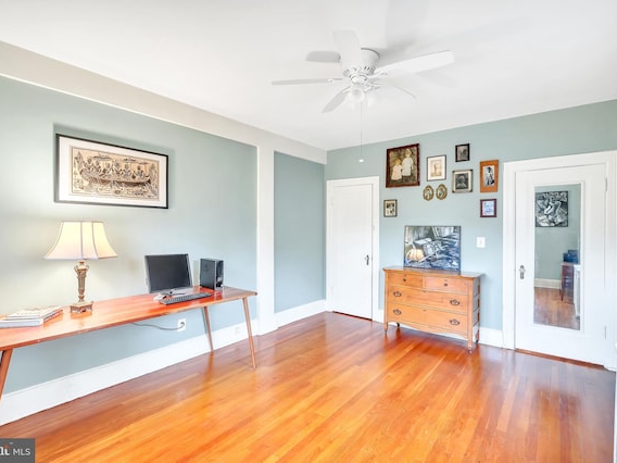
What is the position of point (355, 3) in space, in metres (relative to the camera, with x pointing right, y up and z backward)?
(0.26, 1.23, -1.71)

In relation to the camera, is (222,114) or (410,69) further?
(222,114)

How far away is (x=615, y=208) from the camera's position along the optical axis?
114 inches

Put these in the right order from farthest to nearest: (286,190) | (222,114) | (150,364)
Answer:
1. (286,190)
2. (222,114)
3. (150,364)

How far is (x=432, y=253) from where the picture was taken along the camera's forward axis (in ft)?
13.0

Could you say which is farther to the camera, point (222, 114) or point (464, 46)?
point (222, 114)

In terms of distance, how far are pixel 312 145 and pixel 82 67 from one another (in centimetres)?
285

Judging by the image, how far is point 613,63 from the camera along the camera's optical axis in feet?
7.68

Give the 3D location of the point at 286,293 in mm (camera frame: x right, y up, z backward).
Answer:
(-308, -858, -4335)

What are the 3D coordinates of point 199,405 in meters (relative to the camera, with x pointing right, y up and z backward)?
(-0.81, -1.29, -2.33)

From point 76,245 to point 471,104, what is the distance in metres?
3.67

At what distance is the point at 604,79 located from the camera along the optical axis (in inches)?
102

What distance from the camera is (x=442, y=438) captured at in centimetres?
199

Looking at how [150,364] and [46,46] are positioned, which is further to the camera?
[150,364]

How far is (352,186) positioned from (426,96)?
1898 mm

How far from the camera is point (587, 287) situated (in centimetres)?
306

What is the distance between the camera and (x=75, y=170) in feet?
7.94

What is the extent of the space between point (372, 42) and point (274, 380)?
2693mm

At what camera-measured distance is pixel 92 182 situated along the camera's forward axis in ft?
8.24

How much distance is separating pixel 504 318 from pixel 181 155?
3819mm

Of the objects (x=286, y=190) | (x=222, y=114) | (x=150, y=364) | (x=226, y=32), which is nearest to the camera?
(x=226, y=32)

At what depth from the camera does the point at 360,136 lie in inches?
168

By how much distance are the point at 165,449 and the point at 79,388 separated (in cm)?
106
